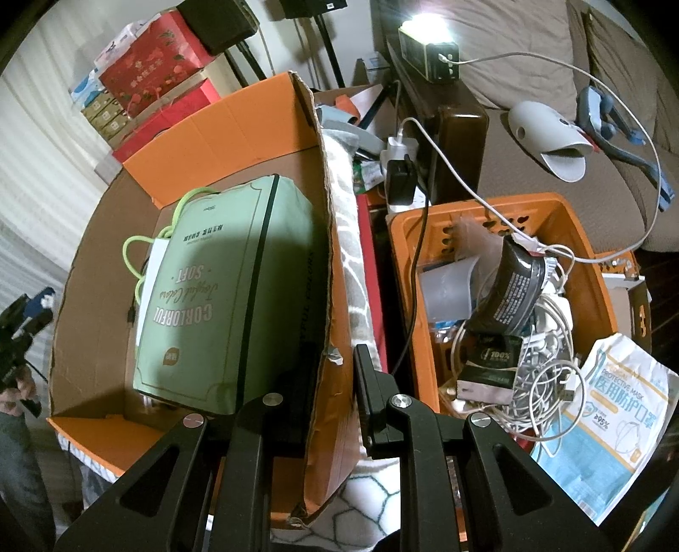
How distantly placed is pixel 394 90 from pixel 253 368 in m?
0.683

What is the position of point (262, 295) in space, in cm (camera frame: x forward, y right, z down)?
(10.2, -2.8, 0.5)

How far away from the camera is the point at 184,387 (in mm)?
89

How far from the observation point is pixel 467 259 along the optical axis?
9.66 inches

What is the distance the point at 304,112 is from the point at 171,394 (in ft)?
0.835

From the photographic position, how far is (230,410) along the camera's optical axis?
82mm

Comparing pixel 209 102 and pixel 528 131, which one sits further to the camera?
pixel 209 102

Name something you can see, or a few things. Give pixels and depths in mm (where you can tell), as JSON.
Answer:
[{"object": "mask pack", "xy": [611, 416]}, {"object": "green package", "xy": [229, 297], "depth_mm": 101}, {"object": "black pouch", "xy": [516, 293], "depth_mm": 191}, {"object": "orange plastic crate", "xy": [590, 255]}]

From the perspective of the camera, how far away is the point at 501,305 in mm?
204

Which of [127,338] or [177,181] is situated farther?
[177,181]

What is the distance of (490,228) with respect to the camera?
0.264 meters

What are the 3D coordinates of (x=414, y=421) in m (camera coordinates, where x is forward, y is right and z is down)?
(0.066, 0.024, 0.040)

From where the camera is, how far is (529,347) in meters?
0.211

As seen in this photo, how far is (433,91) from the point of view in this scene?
29.8 centimetres

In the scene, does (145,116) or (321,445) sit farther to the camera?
(145,116)

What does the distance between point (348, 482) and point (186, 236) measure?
0.561ft

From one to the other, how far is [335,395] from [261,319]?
4.3 centimetres

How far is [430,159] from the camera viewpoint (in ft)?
1.128
